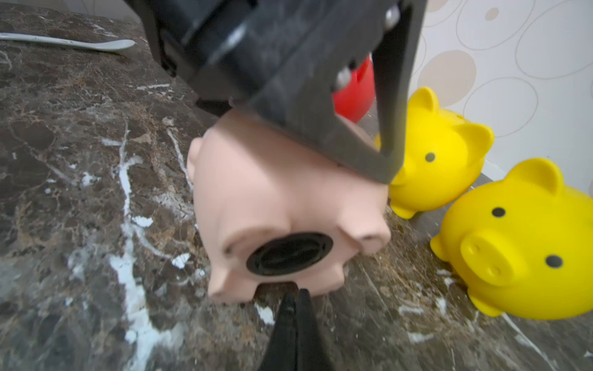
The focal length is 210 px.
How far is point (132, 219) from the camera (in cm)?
14.1
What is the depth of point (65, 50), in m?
0.247
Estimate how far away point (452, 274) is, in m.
0.202
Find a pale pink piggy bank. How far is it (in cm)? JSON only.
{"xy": [289, 214], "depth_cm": 8.0}
